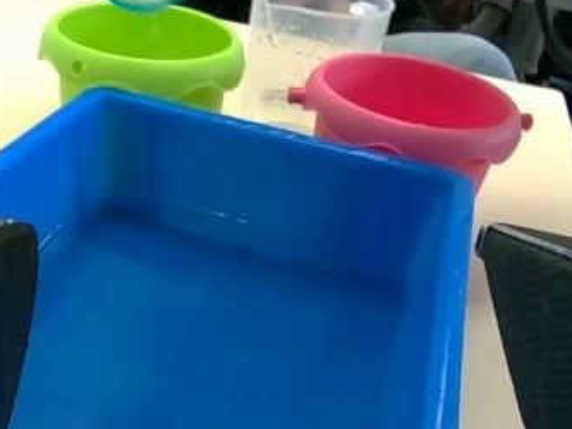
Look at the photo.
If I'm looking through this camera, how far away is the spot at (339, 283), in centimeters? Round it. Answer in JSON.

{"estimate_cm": 35}

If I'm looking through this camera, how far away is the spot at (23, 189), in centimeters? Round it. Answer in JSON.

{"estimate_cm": 30}

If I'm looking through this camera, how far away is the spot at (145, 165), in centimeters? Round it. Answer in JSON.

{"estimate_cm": 37}

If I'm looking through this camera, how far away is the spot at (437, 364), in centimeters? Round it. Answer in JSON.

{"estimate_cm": 22}

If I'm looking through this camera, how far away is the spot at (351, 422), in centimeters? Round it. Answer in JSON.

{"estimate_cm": 27}

